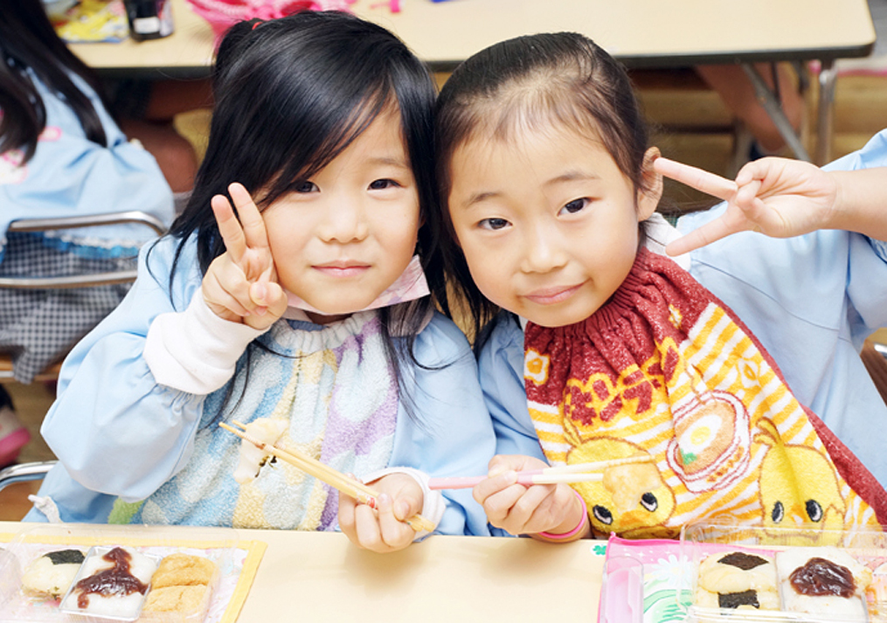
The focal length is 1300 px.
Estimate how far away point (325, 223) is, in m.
0.964
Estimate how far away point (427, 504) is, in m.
0.998
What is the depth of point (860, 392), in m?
1.045
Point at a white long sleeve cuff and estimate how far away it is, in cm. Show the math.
Pixel: (195, 348)
Endpoints: (144, 357), (267, 329)
Apparent size = sqrt((267 - 144)**2 + (357 - 329)**2) = 126 px
Real size ~ 9.3 cm
Depth = focal length * real size / apparent size = 1300 * 9.3 / 126 = 96.0 cm
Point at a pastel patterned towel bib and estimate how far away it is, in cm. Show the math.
Pixel: (313, 418)
Endpoints: (108, 522), (382, 351)
Apparent size = sqrt((382 - 108)**2 + (522 - 351)**2) = 323 px
Real size ~ 26.4 cm
Depth = focal length * real size / apparent size = 1300 * 26.4 / 323 = 106.3 cm
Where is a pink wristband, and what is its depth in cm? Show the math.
Pixel: (576, 528)
Endpoints: (555, 540), (586, 506)
Apparent size = sqrt((586 - 555)**2 + (540 - 506)**2) = 46 px
Real size ~ 3.4 cm
Depth = focal length * real size / apparent size = 1300 * 3.4 / 46 = 96.1 cm
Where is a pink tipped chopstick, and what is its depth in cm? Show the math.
Pixel: (543, 474)
Endpoints: (428, 487), (652, 460)
Apparent size = sqrt((652 - 428)**2 + (487 - 460)**2) = 226 px
Real size ~ 15.6 cm
Depth = focal length * real size / apparent size = 1300 * 15.6 / 226 = 89.7 cm
